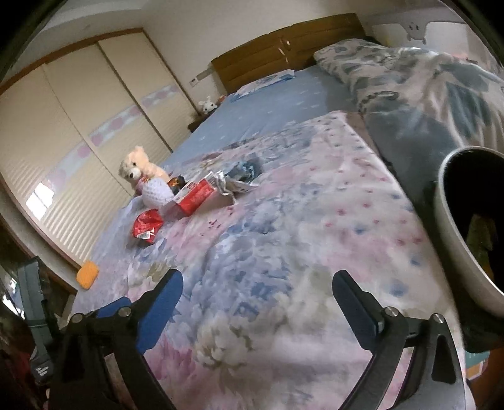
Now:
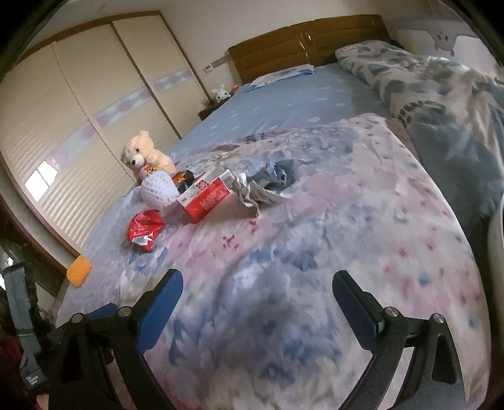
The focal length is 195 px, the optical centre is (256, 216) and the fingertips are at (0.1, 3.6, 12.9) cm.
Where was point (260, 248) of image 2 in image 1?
[235, 223]
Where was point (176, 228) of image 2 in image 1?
[173, 223]
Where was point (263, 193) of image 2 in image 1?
[236, 184]
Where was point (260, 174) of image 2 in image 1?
[234, 170]
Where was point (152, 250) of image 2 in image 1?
[154, 242]
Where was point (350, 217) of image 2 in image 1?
[301, 193]
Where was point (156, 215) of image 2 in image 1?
[156, 214]
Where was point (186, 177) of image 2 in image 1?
[179, 181]
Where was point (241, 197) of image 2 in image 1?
[220, 190]
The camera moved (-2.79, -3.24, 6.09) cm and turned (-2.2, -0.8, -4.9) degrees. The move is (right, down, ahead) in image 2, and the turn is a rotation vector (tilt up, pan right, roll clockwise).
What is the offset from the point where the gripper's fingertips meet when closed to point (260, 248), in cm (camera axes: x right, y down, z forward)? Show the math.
In image 1: (235, 223)
Lens distortion: small
Without the rotation = (235, 223) rotated by (2.2, 0.8, 4.9) degrees = (238, 214)
Parallax in y = 214 - 248 = -34 px
Pixels from centre = 214 - 216 = -2 px
Depth = (focal length · move down - pixels from centre · move ahead) / parallax = (195 · (-3.24) - (-2) · 6.09) / (-34) = (-631.8 - (-12.18)) / (-34) = -619.62 / (-34) = 18.2 cm
Right of the camera = (x - centre x) · depth / focal length = (260 - 256) · 18.2 / 195 = 0.4 cm
Down from the camera = (y - centre y) · depth / focal length = (248 - 216) · 18.2 / 195 = 3.0 cm
From the fingertips = (right, down, depth) - fingertips = (0.4, 3.0, 18.2) - (0.1, 3.6, 12.9) = (0.3, -0.6, 5.3) cm
Between the fingers? no
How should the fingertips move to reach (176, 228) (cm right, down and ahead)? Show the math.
In image 1: (173, 223)
Lens distortion: too large to triangulate
Depth by eye ≈ 28.2 cm
Right of the camera ≈ -12.3 cm
Down from the camera ≈ 1.9 cm
From the fingertips = (right, down, depth) - fingertips = (-12.3, 1.9, 28.2) - (0.1, 3.6, 12.9) = (-12.4, -1.7, 15.3) cm
Between the fingers? no
